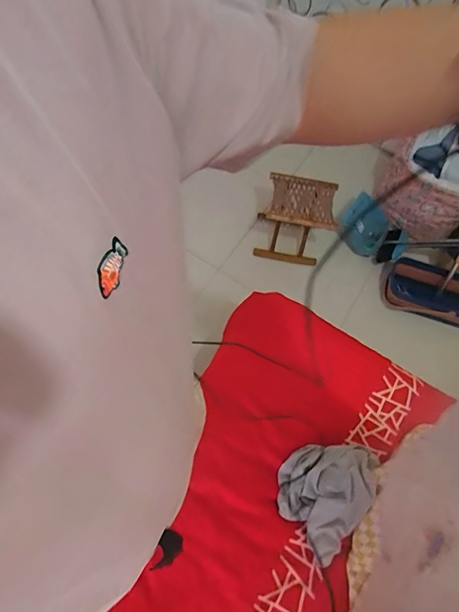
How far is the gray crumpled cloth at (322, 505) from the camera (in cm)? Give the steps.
Edge pixels: (324, 446), (324, 568)
True size ≈ 30.4 cm
Size in the image = 568 − 446 = 122 px
Focal length ≈ 400 px
Distance = focal length × true size ÷ size in the image = 400 × 30.4 ÷ 122 = 99.7 cm
